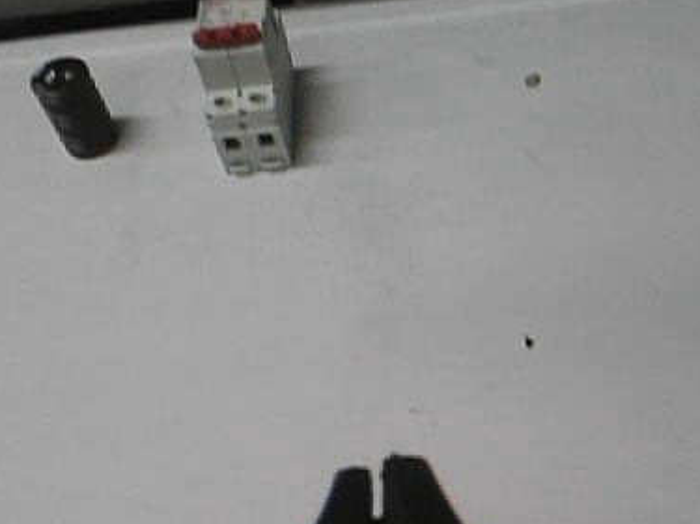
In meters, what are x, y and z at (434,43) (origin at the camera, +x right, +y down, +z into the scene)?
(0.048, -0.125, 0.530)

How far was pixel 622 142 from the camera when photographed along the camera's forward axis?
46.0cm

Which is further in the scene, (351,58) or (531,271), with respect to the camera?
(351,58)

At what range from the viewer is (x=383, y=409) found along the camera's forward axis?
0.384 m

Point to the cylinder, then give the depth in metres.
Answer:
(77, 107), 0.484 metres

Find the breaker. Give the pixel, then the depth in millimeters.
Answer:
(241, 84), 458 millimeters

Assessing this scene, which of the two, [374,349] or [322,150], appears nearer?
[374,349]

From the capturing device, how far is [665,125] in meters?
0.463

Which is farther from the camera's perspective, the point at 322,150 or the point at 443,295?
the point at 322,150

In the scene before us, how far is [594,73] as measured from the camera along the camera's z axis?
1.624 ft

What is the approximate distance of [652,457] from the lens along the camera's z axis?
35.1 cm

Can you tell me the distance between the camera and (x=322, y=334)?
413 millimetres

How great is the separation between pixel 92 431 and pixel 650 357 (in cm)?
23.9

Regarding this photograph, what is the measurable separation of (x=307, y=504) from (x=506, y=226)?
16.4 centimetres

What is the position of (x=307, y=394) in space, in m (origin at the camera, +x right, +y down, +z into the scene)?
(-0.018, 0.057, 0.394)

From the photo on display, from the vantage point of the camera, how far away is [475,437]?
368mm

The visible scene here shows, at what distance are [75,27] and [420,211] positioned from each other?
276 mm

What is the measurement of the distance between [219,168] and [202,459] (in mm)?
172

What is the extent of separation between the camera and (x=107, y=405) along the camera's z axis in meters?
0.406
